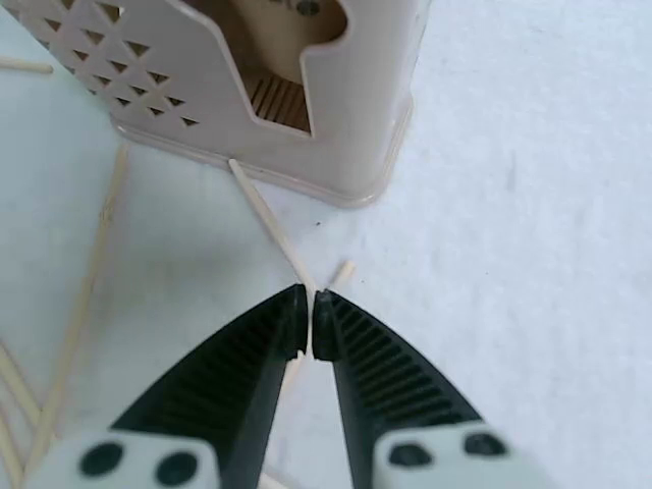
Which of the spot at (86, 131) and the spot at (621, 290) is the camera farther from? the spot at (86, 131)
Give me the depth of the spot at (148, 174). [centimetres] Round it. 23 centimeters
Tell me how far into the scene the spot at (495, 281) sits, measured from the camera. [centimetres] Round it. 21 centimeters
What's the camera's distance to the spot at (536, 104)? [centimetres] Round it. 23 centimeters
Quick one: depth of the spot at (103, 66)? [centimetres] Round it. 17 centimeters
